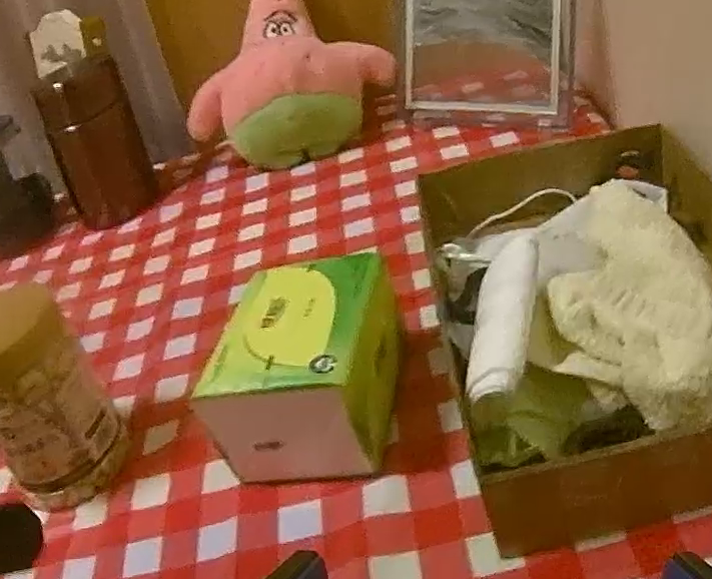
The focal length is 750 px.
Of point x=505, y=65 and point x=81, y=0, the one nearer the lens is point x=505, y=65.
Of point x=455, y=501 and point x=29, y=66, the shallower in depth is point x=455, y=501.
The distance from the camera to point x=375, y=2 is 906 mm.
